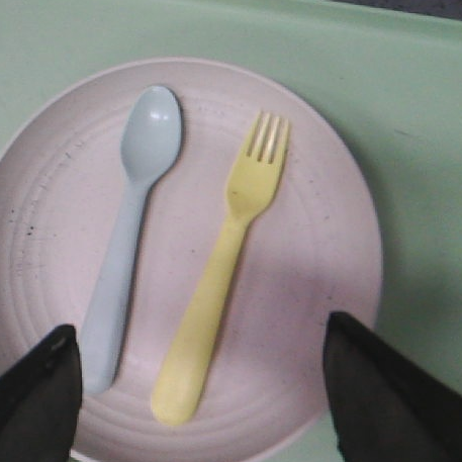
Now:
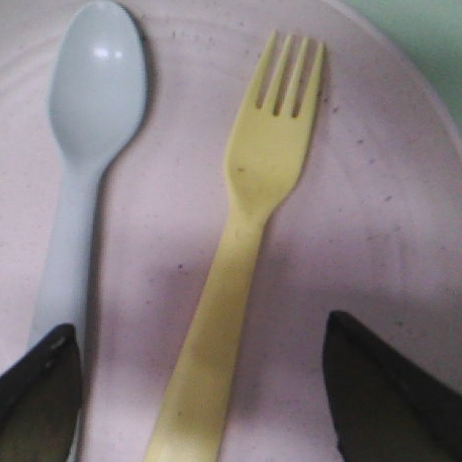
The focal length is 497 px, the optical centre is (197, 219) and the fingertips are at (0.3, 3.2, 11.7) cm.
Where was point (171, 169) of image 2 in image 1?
[192, 189]
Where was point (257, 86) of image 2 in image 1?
[248, 143]
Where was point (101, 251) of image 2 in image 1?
[144, 237]
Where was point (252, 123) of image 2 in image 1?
[243, 165]
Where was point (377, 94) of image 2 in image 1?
[321, 153]
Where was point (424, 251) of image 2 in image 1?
[346, 251]
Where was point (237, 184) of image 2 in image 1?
[231, 201]
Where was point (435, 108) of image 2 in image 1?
[351, 162]
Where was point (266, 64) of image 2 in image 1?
[254, 129]
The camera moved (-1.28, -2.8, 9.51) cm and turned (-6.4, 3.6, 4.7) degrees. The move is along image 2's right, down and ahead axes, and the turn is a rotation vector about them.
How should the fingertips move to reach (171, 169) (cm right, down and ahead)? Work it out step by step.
In image 1: (192, 189)
Lens distortion: small
Without the rotation = (192, 189) rotated by (6.4, -3.6, -4.7) degrees = (156, 134)
Parallax in y = 134 - 169 = -35 px
Pixels from centre = 134 - 219 = -85 px
Depth = (focal length * move down - pixels from centre * move ahead) / parallax = (497 * (-2.8) - (-85) * 9.51) / (-35) = (-1391.6 - (-808.35)) / (-35) = -583.25 / (-35) = 16.7 cm
Right of the camera = (x - centre x) * depth / focal length = (171 - 197) * 16.7 / 497 = -0.9 cm
Down from the camera = (y - centre y) * depth / focal length = (169 - 219) * 16.7 / 497 = -1.7 cm
Offset = (right, down, depth) - fingertips = (-0.9, -1.7, 16.7) - (0.3, 3.2, 11.7) = (-1.2, -4.9, 5.0) cm
If I closed now, would that point be between the fingertips? no
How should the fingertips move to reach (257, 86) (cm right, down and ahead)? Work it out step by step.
In image 1: (248, 143)
Lens distortion: small
Without the rotation = (248, 143) rotated by (6.4, -3.6, -4.7) degrees = (209, 83)
Parallax in x = 209 - 257 = -48 px
Pixels from centre = 209 - 197 = 12 px
Depth = (focal length * move right - pixels from centre * move ahead) / parallax = (497 * (-1.28) - 12 * 9.51) / (-48) = (-636.16 - 114.12) / (-48) = -750.28 / (-48) = 15.6 cm
Right of the camera = (x - centre x) * depth / focal length = (257 - 197) * 15.6 / 497 = 1.9 cm
Down from the camera = (y - centre y) * depth / focal length = (86 - 219) * 15.6 / 497 = -4.2 cm
Offset = (right, down, depth) - fingertips = (1.9, -4.2, 15.6) - (0.3, 3.2, 11.7) = (1.6, -7.4, 3.9) cm
If I closed now, would that point be between the fingertips? no
